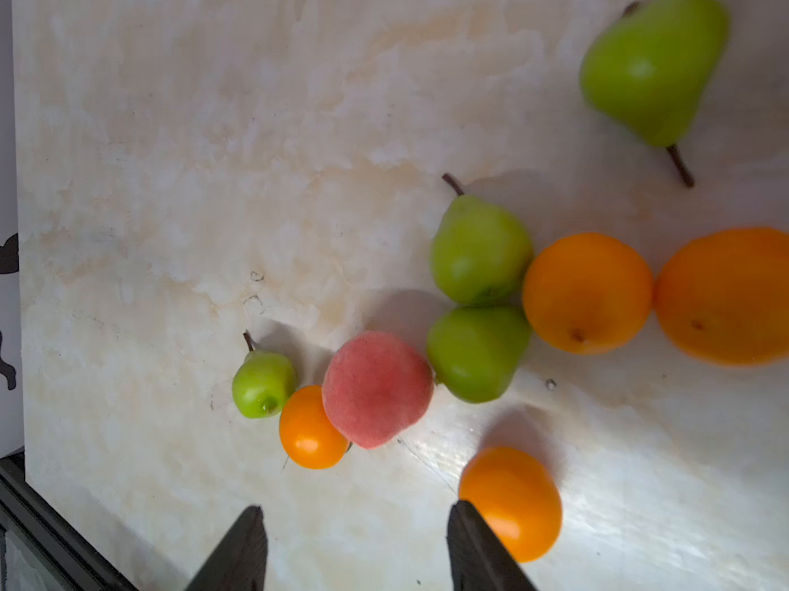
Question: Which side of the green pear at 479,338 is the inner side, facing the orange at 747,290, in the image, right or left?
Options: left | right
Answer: right

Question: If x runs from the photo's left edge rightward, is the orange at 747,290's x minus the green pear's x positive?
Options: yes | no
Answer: yes

